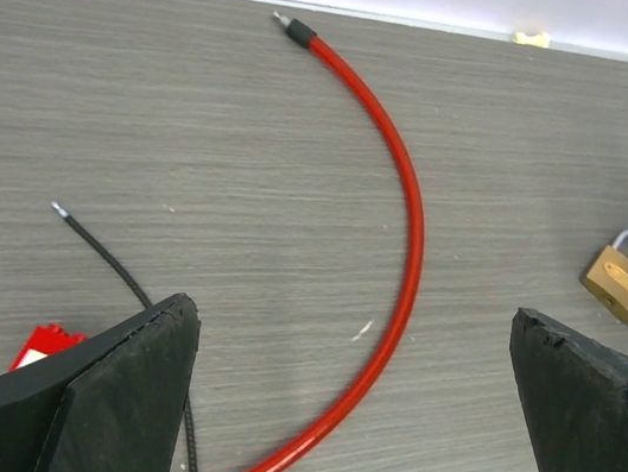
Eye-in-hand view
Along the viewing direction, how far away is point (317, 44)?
about 496mm

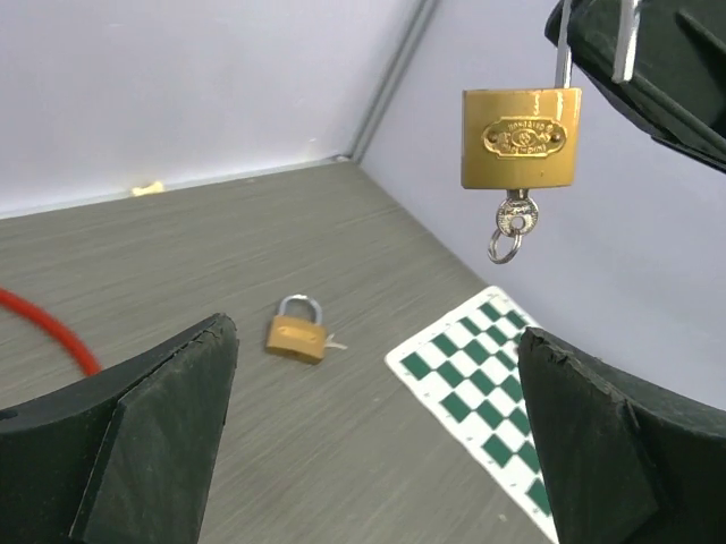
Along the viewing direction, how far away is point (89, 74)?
about 545mm

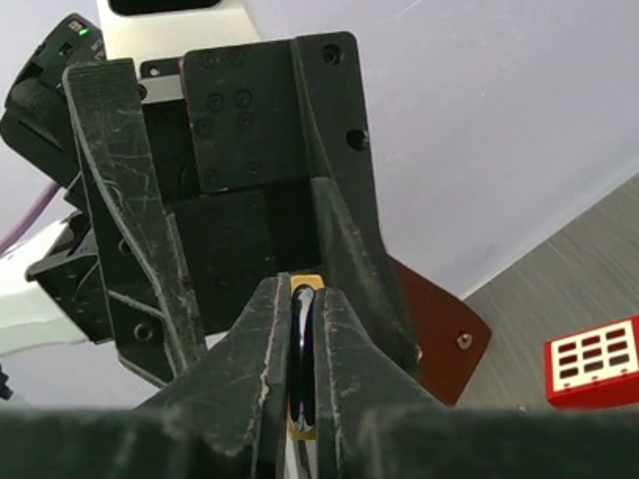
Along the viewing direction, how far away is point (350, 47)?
about 231mm

